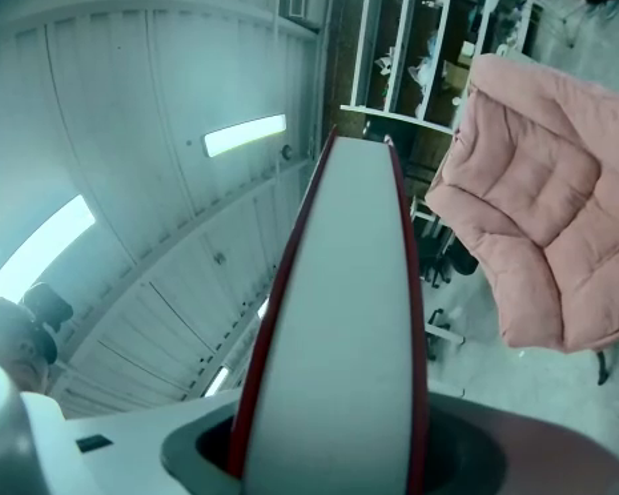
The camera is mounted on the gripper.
What depth does the camera see point (461, 309) at (m)? Round it. Return JSON.
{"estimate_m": 1.7}
point (169, 232) further than 0.9 m from cam
Return JSON.
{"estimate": true}
How far away from the viewer does point (415, 116) sit (m)? Round it. Return JSON.
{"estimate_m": 2.2}
Which is more close to camera, point (257, 155) or point (153, 349)? Return JSON.
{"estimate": "point (153, 349)"}
What's the z-distance of point (402, 151) from the camera (m)? Round it. Return JSON.
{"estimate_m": 2.6}
